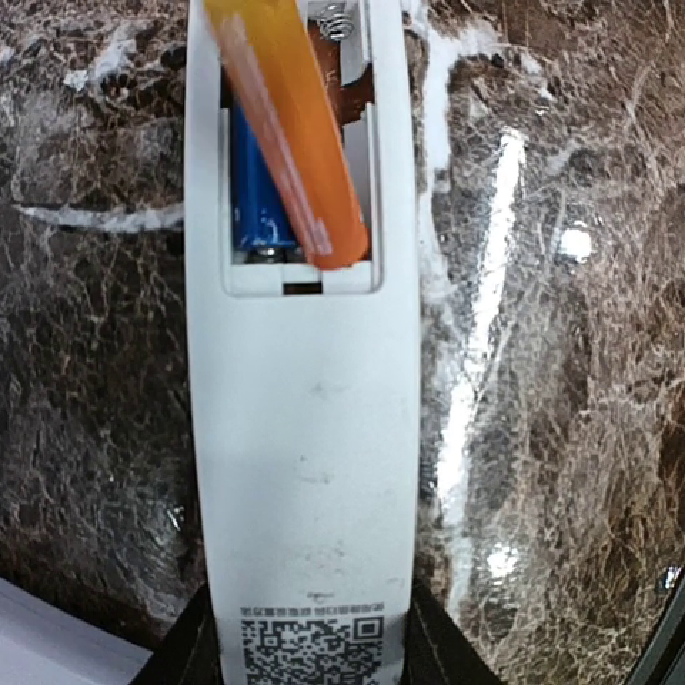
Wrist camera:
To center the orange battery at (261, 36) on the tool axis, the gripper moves 0.8 centimeters left and 10.2 centimeters up.
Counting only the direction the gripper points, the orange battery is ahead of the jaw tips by 1.0 centimeters.
